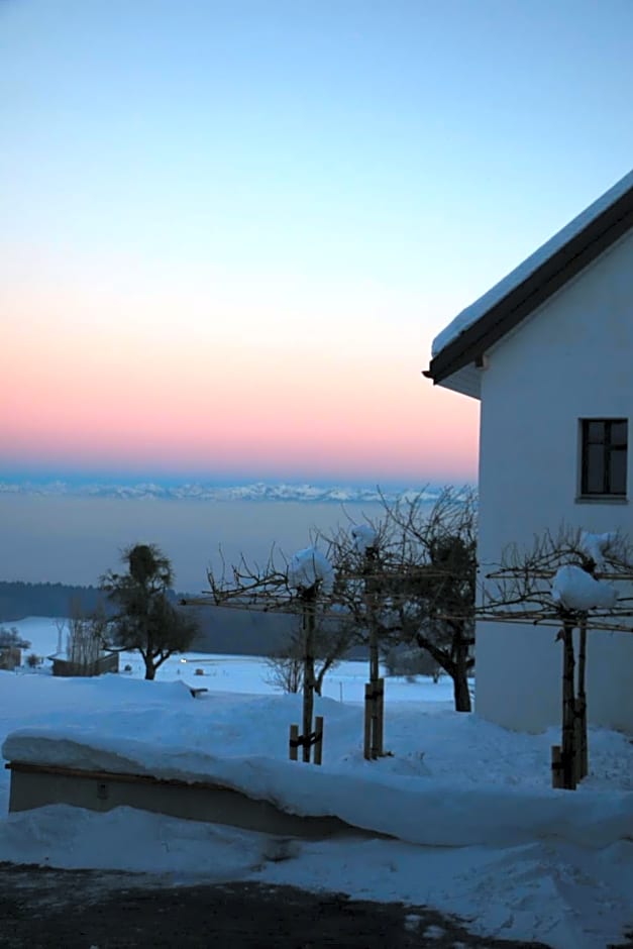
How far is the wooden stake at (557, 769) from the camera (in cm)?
918.8
